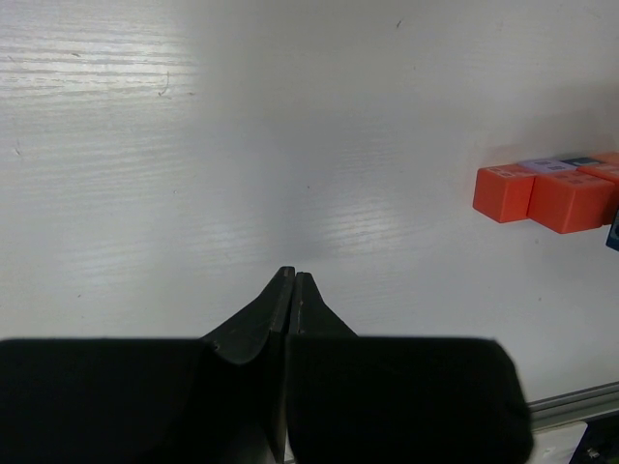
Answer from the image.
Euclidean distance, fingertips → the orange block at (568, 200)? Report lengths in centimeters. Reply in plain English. From the end effector fingertips to the orange block at (568, 200) it is 17.4 centimeters.
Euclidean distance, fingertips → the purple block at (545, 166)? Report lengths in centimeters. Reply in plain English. From the end effector fingertips to the purple block at (545, 166) it is 20.6 centimeters.
